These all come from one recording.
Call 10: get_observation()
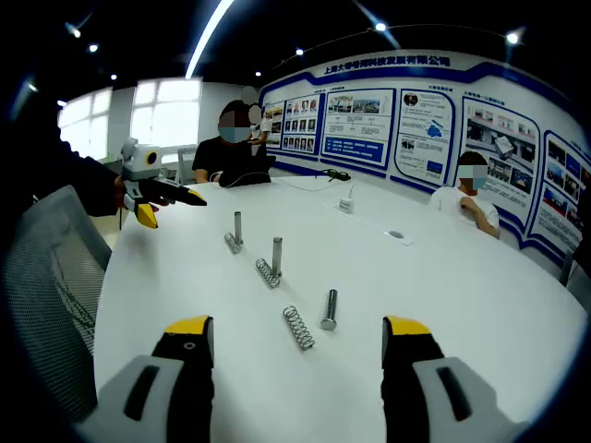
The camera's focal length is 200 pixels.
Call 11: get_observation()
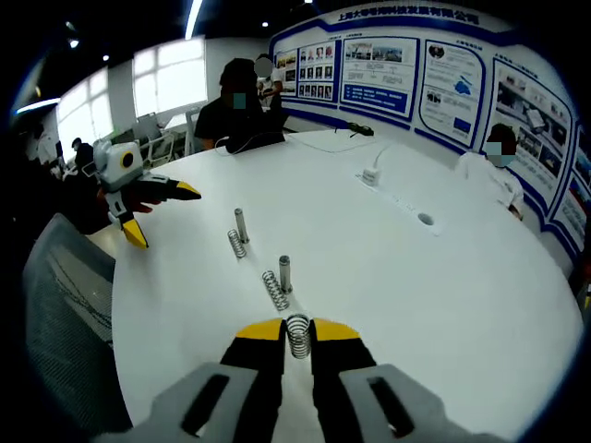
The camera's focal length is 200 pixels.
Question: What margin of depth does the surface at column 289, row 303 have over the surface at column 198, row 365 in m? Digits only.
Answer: 0.07

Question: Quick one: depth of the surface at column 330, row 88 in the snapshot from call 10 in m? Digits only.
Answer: 2.44

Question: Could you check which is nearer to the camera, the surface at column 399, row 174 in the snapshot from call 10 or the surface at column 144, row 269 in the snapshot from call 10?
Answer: surface at column 144, row 269 in the snapshot from call 10

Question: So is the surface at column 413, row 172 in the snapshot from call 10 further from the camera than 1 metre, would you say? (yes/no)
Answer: Yes.

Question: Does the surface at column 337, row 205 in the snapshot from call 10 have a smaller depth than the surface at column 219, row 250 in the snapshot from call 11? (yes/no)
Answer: No.

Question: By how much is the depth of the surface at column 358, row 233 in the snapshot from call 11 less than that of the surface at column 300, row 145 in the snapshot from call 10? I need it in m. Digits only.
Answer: 2.98

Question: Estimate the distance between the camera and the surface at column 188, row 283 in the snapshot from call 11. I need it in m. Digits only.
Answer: 0.23

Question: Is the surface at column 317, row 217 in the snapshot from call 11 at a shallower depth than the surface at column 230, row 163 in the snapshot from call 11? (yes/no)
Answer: Yes.

